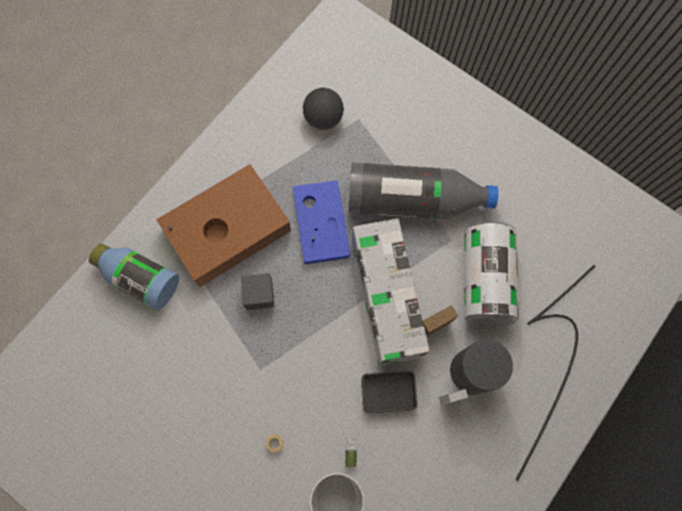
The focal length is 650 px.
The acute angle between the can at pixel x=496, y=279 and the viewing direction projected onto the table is 1 deg.
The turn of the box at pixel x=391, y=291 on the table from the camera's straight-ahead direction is 16 deg.
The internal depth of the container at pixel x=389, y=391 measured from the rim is 1.5cm.
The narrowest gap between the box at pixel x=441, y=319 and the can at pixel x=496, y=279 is 1.2cm.
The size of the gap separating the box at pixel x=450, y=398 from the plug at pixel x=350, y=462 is 11.5cm.
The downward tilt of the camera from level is 74 deg.
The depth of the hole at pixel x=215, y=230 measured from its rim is 2.4cm.
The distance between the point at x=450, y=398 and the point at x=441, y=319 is 9.4cm.
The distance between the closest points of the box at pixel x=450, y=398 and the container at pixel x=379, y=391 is 2.9cm.
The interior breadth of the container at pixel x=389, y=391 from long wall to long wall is 4.3cm.
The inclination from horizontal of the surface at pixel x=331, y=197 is 0 deg.
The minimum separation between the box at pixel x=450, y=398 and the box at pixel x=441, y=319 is 7.5cm.
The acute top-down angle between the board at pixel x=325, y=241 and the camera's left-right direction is 81 deg.
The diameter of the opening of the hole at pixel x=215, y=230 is 3.2cm.
